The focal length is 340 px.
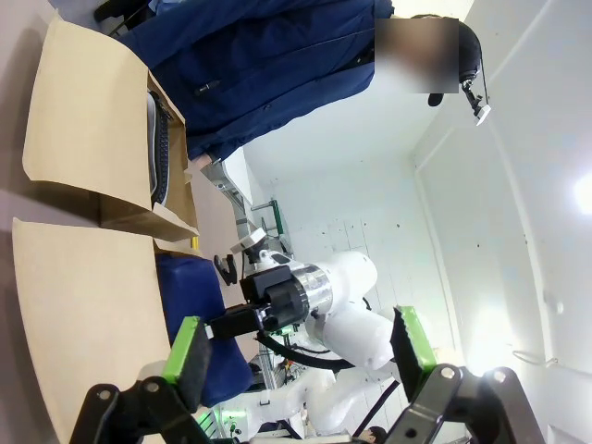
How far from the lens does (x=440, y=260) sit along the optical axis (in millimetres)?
3328

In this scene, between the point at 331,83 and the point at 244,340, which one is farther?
the point at 244,340

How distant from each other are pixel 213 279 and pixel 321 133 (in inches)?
114.89

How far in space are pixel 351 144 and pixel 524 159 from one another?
187.3 centimetres

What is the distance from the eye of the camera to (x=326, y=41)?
70.4 centimetres

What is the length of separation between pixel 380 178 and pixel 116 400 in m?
3.862

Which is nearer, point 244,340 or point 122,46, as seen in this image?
point 122,46

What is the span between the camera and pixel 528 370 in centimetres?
184.7

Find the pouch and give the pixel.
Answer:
(190, 291)

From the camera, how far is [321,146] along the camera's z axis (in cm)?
337.5

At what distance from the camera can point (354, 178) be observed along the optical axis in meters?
3.783

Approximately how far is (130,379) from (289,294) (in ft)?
0.819

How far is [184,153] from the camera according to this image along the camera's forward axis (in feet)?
1.917

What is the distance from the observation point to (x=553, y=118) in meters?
1.451

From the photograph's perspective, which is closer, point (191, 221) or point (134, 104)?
point (134, 104)

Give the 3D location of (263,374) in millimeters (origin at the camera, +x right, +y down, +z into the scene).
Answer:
(-218, 981, 2090)

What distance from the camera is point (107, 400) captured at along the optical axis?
3.18 inches

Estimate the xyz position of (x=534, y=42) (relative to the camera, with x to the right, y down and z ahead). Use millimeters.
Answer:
(1423, -1104, 1417)
